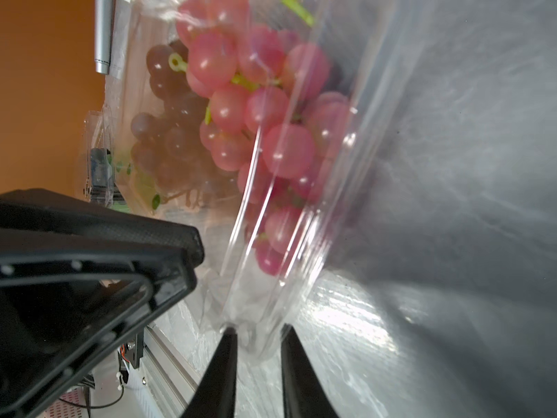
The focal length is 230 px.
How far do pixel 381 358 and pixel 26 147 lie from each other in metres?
0.779

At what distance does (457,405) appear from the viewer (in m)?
0.098

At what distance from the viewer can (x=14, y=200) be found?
87mm

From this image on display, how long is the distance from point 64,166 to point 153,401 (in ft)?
1.860

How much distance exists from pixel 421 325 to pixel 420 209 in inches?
1.80

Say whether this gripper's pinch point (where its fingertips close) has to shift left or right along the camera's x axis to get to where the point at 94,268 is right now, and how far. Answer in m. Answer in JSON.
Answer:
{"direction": "left", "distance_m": 0.052}

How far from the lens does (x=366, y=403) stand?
0.397 ft

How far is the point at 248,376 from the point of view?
0.588 ft

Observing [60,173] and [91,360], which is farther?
[60,173]

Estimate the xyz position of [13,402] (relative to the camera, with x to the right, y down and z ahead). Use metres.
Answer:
(-0.081, 0.055, 0.066)

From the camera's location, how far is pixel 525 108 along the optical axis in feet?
0.277

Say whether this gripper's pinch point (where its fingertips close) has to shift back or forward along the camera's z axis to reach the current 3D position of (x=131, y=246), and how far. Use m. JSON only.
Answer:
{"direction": "back", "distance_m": 0.022}

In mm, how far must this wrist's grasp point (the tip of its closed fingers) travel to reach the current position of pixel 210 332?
146

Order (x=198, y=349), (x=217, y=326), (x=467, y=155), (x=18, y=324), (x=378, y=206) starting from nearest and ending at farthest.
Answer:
(x=18, y=324)
(x=467, y=155)
(x=378, y=206)
(x=217, y=326)
(x=198, y=349)

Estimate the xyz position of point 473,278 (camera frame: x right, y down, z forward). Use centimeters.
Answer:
(7.2, 2.4, 9.4)

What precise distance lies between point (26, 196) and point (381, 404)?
0.181m

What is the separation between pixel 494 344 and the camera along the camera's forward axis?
9.1cm

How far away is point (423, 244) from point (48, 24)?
2.785ft

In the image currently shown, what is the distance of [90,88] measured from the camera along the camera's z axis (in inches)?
22.39

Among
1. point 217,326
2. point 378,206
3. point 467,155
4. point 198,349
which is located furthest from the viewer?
point 198,349

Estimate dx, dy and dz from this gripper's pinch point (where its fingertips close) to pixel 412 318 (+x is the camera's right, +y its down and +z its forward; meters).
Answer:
(0.065, -0.005, 0.012)

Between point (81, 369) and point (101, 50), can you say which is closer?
point (81, 369)

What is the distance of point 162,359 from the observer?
11.67 inches

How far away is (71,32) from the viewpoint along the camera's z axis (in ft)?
1.763

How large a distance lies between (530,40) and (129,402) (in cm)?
57.3

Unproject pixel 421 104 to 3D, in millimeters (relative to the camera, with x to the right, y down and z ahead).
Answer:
(60, -41, 103)

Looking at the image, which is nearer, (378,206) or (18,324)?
(18,324)
